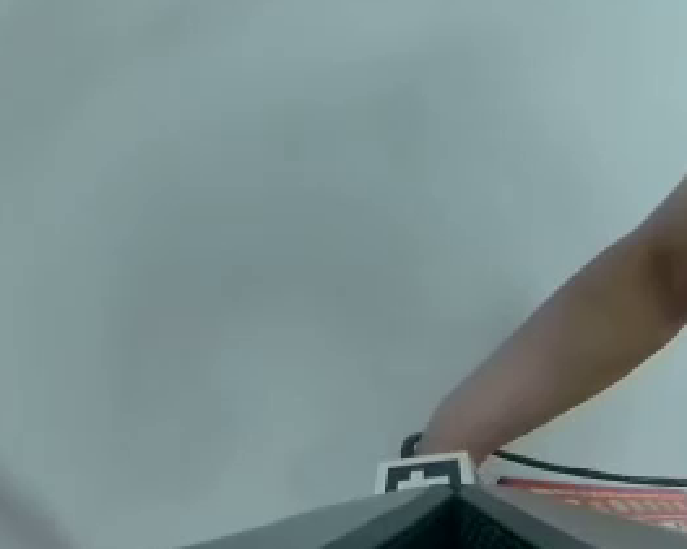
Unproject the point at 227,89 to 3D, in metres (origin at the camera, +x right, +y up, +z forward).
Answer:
(-0.097, 0.146, 0.313)

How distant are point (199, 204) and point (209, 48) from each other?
0.13 metres

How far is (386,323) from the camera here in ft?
1.11

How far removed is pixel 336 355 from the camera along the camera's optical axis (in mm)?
338

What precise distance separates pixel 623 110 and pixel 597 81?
0.04 meters

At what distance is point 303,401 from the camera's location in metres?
0.34

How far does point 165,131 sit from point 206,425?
0.787 feet

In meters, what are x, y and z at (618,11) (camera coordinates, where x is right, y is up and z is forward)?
(0.283, 0.310, 0.326)

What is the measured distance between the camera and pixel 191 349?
327 millimetres

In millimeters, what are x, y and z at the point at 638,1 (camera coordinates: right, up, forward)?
(317, 339, 325)

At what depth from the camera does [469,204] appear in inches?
13.19

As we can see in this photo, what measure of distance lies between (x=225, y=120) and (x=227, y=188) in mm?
54

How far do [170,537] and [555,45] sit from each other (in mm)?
615

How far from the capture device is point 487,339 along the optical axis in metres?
0.34

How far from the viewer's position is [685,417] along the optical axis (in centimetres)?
36.8

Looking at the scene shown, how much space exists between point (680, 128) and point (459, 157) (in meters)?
0.29

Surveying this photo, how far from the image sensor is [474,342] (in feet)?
1.13

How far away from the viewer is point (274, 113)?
0.32 m
